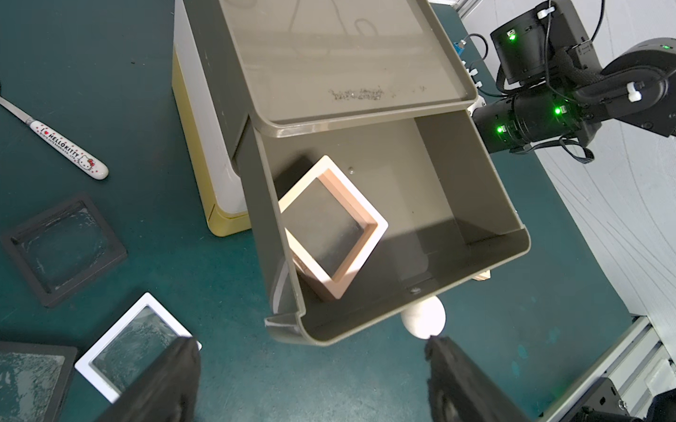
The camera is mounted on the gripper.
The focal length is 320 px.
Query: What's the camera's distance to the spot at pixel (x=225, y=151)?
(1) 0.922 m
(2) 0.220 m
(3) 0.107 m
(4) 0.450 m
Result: (2)
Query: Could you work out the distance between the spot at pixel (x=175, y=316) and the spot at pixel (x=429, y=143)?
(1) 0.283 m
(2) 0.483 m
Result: (1)
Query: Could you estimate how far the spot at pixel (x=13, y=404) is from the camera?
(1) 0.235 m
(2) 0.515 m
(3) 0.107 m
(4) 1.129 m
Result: (1)
